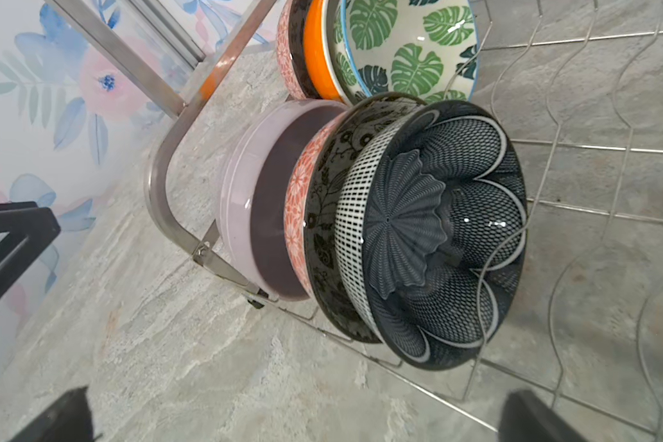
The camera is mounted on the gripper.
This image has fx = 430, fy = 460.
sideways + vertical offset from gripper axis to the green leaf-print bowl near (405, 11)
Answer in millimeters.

right 85 mm / up 40 mm

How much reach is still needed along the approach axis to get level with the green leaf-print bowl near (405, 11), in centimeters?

roughly 27.9 cm

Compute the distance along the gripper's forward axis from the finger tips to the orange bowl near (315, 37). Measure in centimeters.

roughly 21.8 cm

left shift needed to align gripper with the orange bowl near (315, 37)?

no

